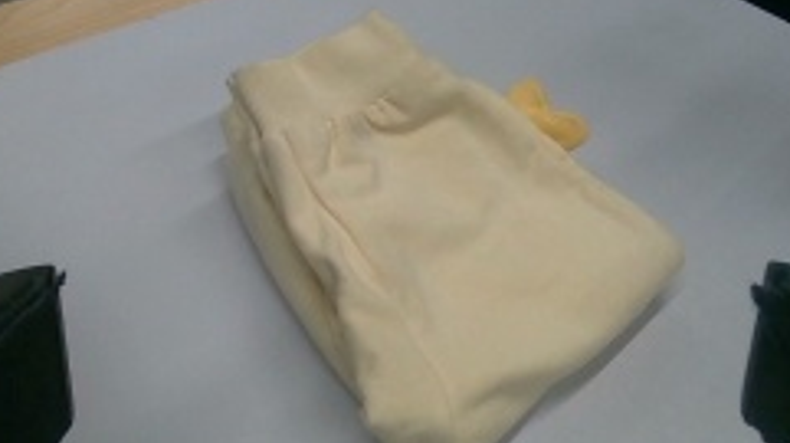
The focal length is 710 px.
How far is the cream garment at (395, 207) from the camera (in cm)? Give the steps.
Actual size ≈ 18.1 cm
Endpoints: (254, 66), (565, 377)
Size in pixels = sqrt((565 - 254)^2 + (377 - 66)^2) = 440 px
Depth = focal length * actual size / size in pixels = 710 * 18.1 / 440 = 29.2 cm
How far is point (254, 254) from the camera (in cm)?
32.8
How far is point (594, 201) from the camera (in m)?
0.33
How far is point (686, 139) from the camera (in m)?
0.42
